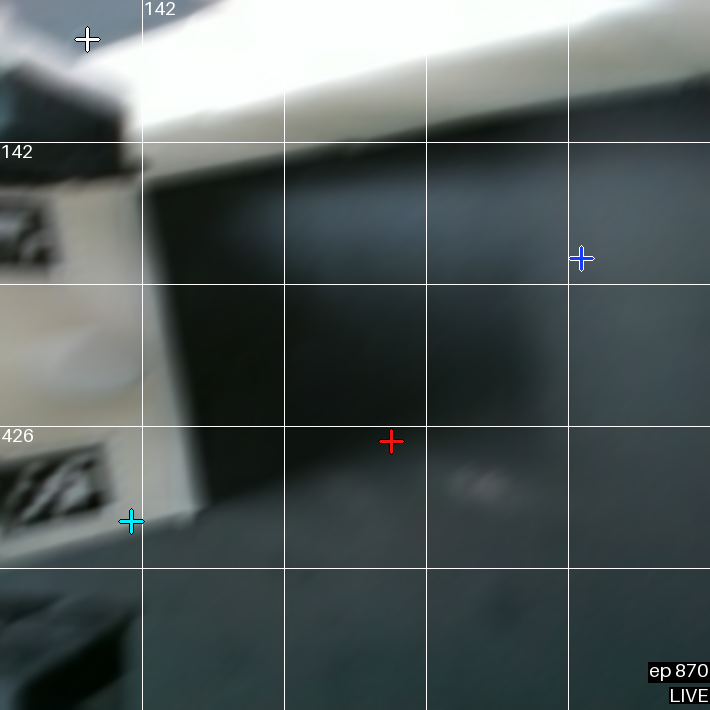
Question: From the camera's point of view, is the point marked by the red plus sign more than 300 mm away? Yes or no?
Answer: No

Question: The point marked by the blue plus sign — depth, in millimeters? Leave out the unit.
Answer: 117

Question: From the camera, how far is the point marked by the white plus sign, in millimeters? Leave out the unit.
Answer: 165

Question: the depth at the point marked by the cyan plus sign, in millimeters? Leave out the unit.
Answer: 166

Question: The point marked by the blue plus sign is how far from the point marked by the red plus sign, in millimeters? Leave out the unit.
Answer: 59

